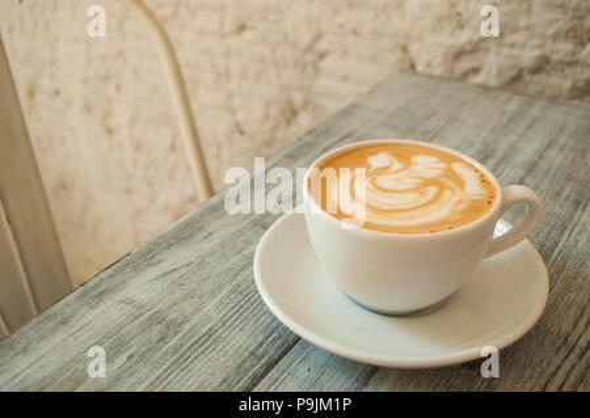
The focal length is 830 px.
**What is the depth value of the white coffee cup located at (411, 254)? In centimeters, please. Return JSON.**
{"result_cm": 41.0}

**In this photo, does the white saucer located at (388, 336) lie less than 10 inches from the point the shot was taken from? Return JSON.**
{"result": false}

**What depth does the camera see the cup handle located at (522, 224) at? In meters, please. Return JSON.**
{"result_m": 0.450}

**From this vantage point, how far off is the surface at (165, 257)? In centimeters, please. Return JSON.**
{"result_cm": 49.7}

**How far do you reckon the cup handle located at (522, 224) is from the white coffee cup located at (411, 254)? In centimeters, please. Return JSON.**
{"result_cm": 7.9}

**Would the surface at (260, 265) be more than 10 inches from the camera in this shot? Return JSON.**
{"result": true}

